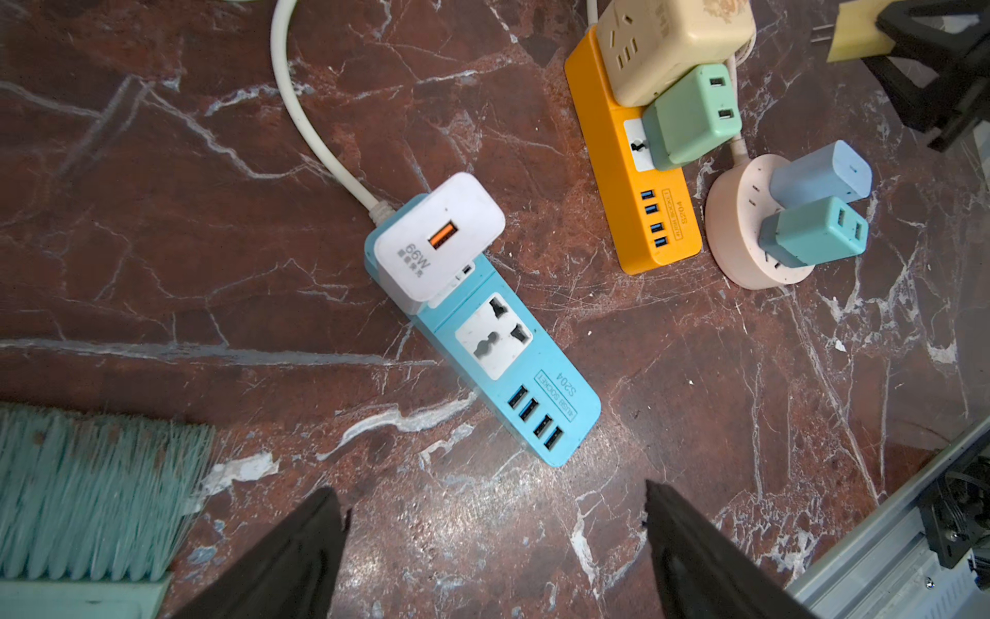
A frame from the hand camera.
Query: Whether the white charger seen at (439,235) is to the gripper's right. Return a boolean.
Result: false
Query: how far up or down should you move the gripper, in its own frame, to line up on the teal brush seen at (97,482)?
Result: down 0.040 m
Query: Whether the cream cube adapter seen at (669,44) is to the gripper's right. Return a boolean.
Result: true
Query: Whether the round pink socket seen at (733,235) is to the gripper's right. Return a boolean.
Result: true
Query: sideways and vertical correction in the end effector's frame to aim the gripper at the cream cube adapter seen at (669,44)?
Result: right 0.094 m / up 0.123 m
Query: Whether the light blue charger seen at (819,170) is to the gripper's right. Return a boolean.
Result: true
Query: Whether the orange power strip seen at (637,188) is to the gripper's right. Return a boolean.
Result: true
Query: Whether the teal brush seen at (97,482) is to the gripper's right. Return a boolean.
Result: false
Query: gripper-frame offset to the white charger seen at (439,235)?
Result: left 0.021 m / up 0.051 m / forward 0.069 m
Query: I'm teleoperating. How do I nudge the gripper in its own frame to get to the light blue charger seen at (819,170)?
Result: right 0.234 m / up 0.059 m / forward 0.200 m
